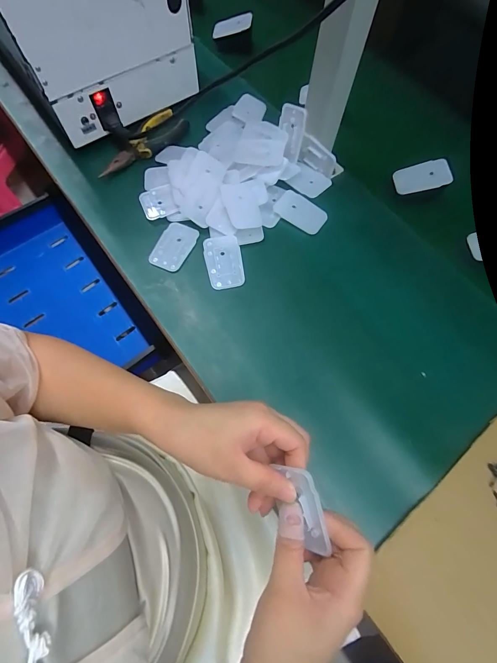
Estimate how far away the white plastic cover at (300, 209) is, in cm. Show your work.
Opposite edges: (278, 199), (322, 226)
Physical size ≈ 7.0 cm
Apparent size = √((322 - 278)² + (226 - 199)²) = 52 px
Focal length ≈ 320 px
Depth = focal length × physical size / apparent size = 320 × 7.0 / 52 = 43.1 cm
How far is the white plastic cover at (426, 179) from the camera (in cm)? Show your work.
Opposite edges: (394, 187), (450, 169)
Physical size ≈ 8.2 cm
Apparent size = √((450 - 394)² + (187 - 169)²) = 59 px
Depth = focal length × physical size / apparent size = 320 × 8.2 / 59 = 44.5 cm
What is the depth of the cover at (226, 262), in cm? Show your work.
Opposite edges: (219, 236), (228, 289)
Physical size ≈ 6.7 cm
Apparent size = √((228 - 219)² + (289 - 236)²) = 54 px
Depth = focal length × physical size / apparent size = 320 × 6.7 / 54 = 39.7 cm
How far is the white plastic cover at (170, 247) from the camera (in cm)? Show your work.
Opposite edges: (187, 225), (160, 268)
Physical size ≈ 6.5 cm
Apparent size = √((187 - 160)² + (268 - 225)²) = 51 px
Depth = focal length × physical size / apparent size = 320 × 6.5 / 51 = 40.8 cm
